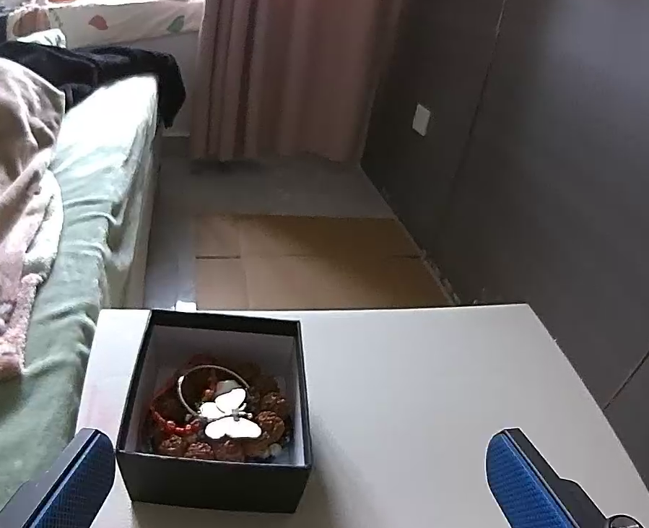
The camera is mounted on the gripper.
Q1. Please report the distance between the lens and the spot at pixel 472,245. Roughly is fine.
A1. 113 cm

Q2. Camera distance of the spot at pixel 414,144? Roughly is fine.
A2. 142 cm

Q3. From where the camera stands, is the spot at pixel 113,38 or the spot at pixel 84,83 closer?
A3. the spot at pixel 84,83

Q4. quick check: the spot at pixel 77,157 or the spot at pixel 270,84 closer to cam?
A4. the spot at pixel 77,157

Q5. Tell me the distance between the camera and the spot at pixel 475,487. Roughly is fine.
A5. 27 cm

